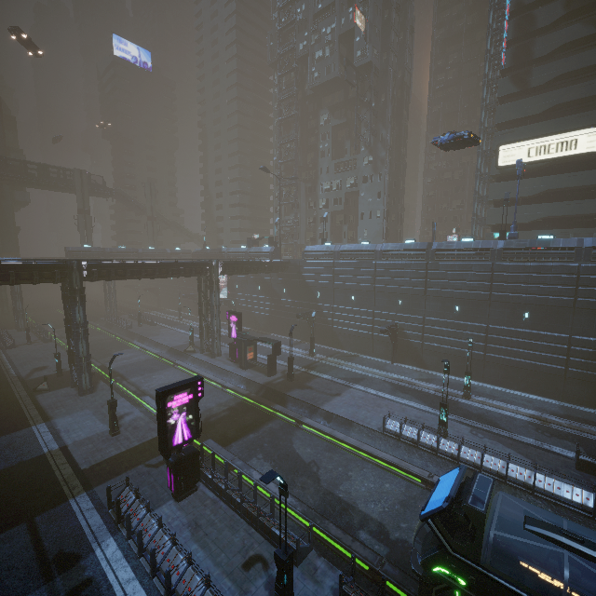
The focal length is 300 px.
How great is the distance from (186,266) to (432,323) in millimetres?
27494

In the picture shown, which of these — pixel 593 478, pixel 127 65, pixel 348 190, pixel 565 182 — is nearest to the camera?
pixel 593 478

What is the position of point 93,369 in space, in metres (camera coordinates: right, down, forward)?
(-24.48, 8.53, 35.69)

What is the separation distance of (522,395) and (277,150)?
195ft

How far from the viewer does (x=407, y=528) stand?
49.0 feet

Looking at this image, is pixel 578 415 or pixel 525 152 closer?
pixel 578 415

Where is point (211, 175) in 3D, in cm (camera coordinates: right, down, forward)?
(-2276, -3236, 7875)

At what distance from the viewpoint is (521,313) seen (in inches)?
1074

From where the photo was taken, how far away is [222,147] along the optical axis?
75.1 metres

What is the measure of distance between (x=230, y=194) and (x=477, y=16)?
6231 cm

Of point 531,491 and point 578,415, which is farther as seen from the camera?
point 578,415

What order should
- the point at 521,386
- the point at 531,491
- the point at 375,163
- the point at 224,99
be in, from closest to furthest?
the point at 531,491 < the point at 521,386 < the point at 375,163 < the point at 224,99

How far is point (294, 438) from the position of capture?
22.4m

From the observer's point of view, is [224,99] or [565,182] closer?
[565,182]

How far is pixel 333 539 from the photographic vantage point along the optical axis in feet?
44.6

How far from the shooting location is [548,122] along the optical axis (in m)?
33.2

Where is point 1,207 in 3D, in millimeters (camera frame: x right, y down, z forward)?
(-62891, -19252, 63188)

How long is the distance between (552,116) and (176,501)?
166 feet

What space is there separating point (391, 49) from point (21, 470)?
64.8m

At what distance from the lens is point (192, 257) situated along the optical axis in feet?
207

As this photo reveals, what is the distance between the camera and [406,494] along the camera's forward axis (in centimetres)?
1711

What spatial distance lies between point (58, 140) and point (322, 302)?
262 feet

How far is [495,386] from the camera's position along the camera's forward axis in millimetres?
29156
